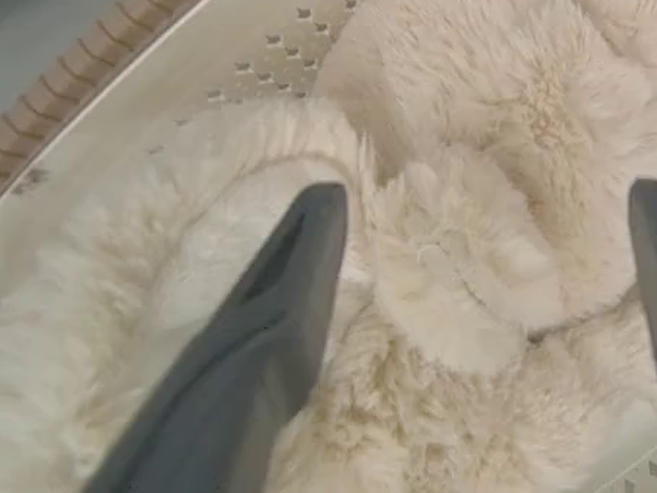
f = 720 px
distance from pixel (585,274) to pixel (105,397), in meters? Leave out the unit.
0.126
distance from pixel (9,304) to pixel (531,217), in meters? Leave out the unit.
0.115
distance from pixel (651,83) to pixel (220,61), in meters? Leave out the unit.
0.126
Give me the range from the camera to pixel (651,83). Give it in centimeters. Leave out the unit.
19.2
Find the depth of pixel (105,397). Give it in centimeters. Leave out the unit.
15.5
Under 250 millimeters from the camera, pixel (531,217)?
yes
